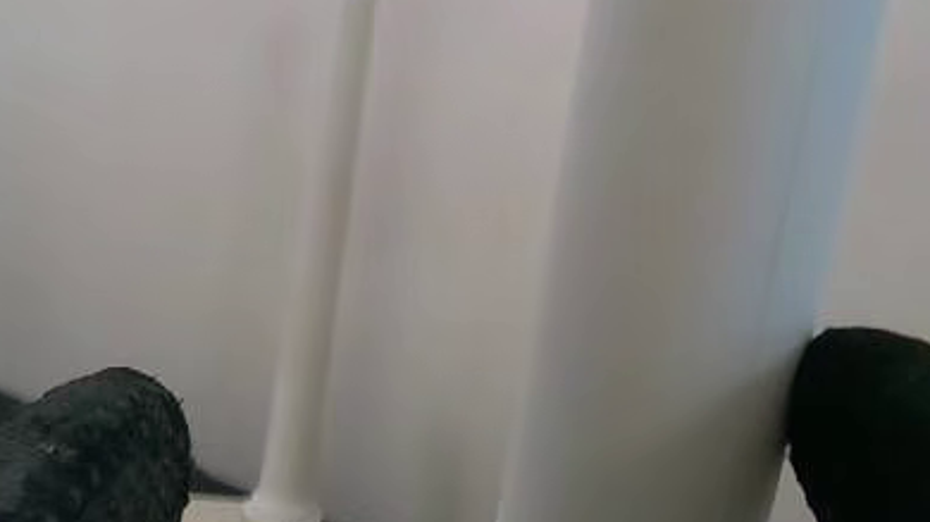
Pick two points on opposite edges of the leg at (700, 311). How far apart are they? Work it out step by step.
Actual size ≈ 2.6 cm
Edge pixels: (546, 284), (809, 331)
Size in the image = √((809 − 546)² + (331 − 284)²) = 267 px
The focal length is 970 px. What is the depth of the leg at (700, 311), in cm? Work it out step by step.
Distance = focal length × actual size ÷ size in the image = 970 × 2.6 ÷ 267 = 9.4 cm
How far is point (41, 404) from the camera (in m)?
0.084
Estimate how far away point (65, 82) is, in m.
0.816
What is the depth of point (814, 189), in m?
0.093
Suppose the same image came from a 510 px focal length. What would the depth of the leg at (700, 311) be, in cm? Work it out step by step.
Distance = focal length × actual size ÷ size in the image = 510 × 2.6 ÷ 267 = 5.0 cm
